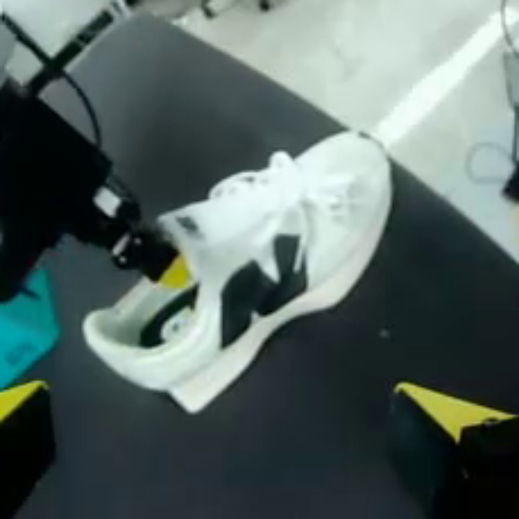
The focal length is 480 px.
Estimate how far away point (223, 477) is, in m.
0.351
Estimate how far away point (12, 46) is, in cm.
22.0
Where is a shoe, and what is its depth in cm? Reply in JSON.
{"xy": [284, 236], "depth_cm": 36.5}
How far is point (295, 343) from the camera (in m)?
0.388
